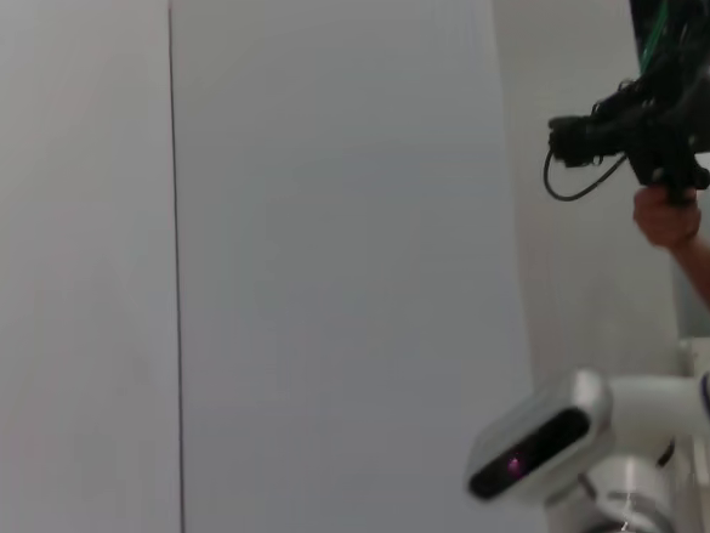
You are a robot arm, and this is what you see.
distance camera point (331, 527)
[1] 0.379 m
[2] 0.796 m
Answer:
2
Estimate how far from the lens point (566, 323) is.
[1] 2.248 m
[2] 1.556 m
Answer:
2
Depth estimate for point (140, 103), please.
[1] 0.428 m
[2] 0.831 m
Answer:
2
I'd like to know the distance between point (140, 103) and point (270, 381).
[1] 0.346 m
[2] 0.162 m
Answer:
1
